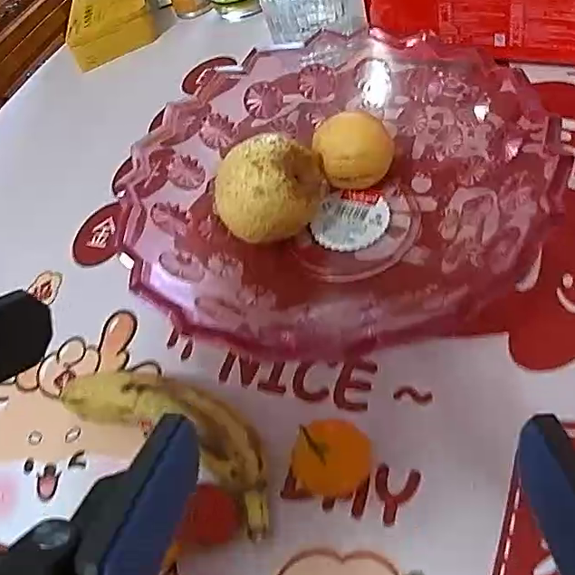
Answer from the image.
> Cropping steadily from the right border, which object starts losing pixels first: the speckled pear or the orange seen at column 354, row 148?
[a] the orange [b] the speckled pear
a
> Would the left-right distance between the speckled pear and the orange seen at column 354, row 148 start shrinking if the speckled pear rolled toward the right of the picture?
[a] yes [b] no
a
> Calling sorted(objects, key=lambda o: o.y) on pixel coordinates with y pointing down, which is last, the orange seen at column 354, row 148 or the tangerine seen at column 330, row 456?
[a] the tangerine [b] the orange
a
